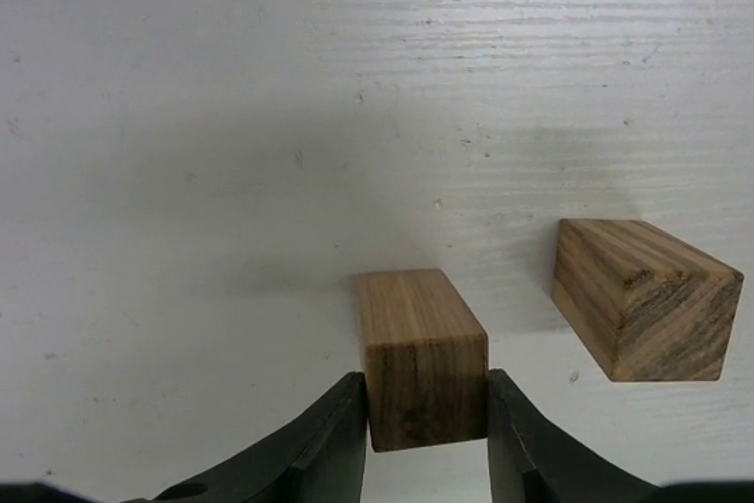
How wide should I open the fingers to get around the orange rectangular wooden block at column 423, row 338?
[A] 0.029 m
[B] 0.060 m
[A]
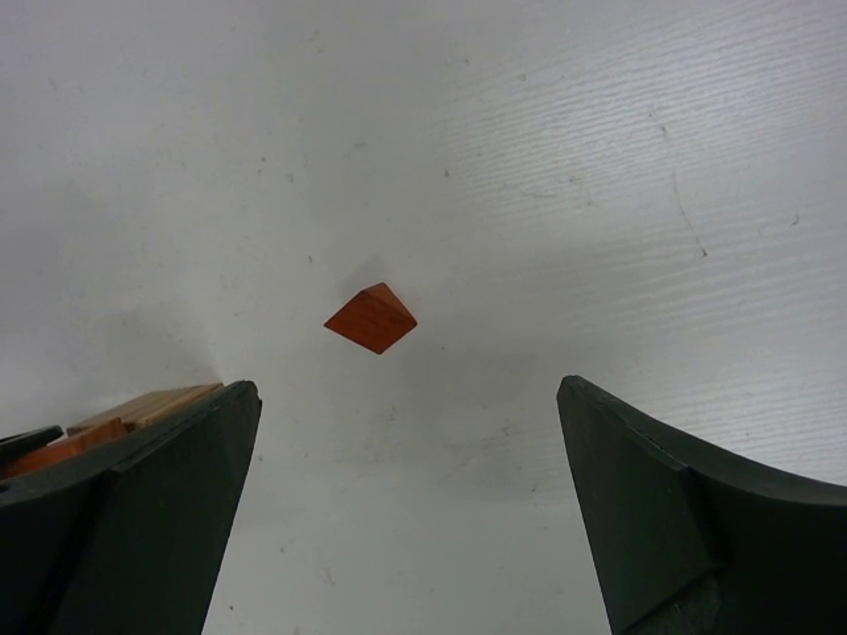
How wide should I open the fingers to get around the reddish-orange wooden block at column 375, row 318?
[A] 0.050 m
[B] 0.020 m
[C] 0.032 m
[C]
